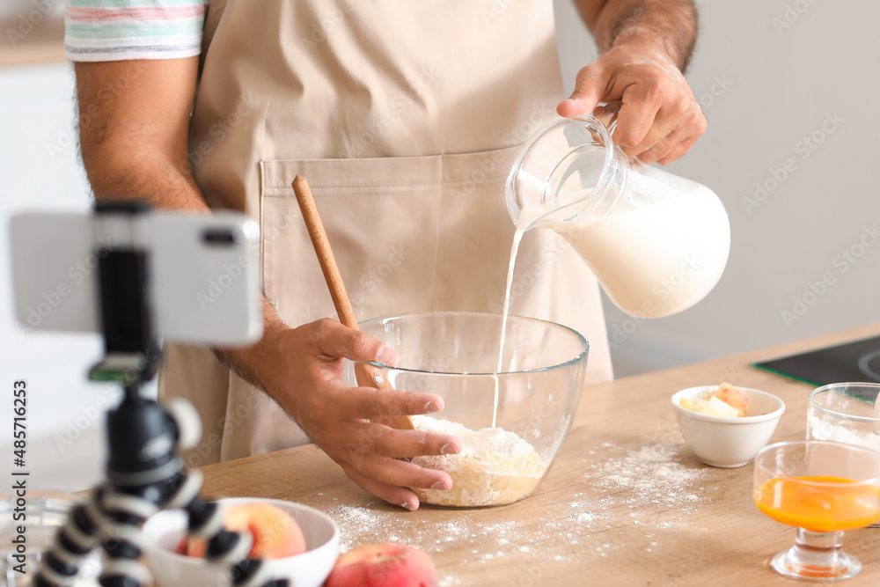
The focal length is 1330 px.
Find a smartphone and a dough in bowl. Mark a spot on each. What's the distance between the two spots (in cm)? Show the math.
Smartphone: pixel (175, 272), depth ≈ 71.1 cm
Dough in bowl: pixel (480, 466), depth ≈ 106.9 cm
Offset in the image plane ≈ 23.1 cm
Depth offset = 106.9 − 71.1 = 35.8 cm
Straight-line distance = √(offset in the image plane² + depth offset²) = √(23.1² + 35.8²) = 42.6 cm
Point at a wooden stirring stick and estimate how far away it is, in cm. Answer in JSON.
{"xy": [339, 293], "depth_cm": 112.7}
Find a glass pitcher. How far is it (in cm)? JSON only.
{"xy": [620, 216], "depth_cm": 116.9}
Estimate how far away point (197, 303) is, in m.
0.710
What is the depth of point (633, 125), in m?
1.177
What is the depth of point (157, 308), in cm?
71.6
